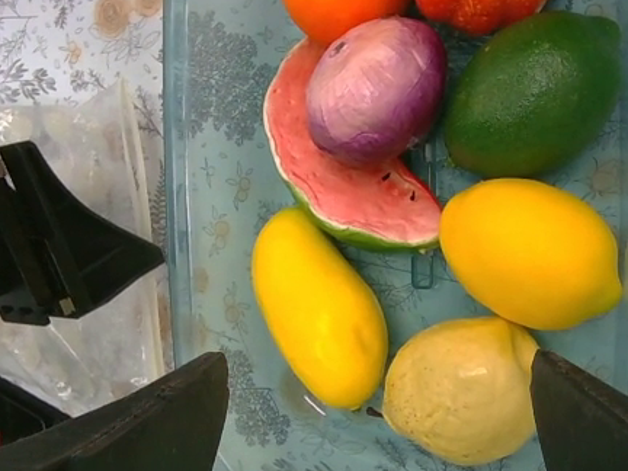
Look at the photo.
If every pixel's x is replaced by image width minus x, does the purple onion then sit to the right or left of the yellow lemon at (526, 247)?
right
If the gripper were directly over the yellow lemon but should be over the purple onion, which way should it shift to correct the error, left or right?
left
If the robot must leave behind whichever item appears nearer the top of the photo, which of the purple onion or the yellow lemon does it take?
the yellow lemon
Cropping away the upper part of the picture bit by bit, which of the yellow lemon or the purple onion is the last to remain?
the yellow lemon
